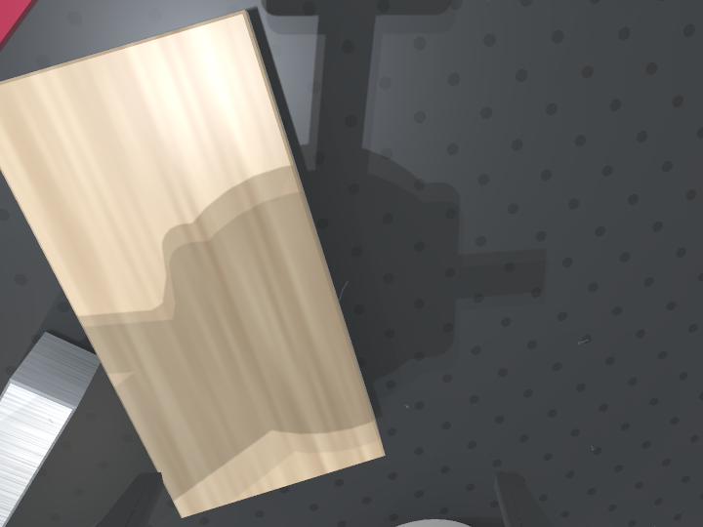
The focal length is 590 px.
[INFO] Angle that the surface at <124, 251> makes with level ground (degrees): 0 degrees
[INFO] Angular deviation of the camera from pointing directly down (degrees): 23 degrees
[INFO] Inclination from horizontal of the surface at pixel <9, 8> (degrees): 0 degrees
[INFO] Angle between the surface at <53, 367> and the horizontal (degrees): 90 degrees
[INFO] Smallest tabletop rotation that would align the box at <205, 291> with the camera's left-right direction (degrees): 75 degrees
